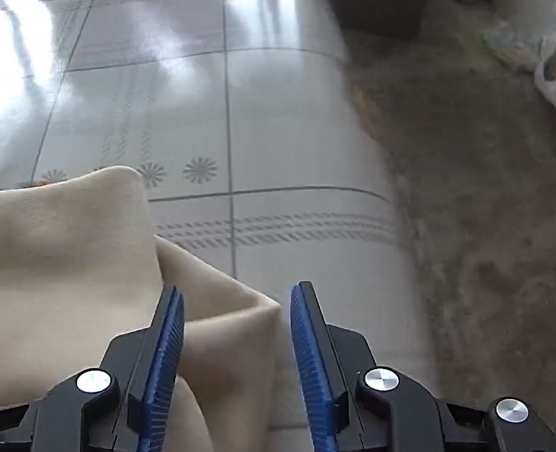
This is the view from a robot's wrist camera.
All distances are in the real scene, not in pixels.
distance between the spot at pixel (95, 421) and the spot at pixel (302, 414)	8.8 cm
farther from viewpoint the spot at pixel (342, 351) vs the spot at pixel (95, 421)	the spot at pixel (342, 351)
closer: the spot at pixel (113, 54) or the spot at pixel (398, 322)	the spot at pixel (398, 322)
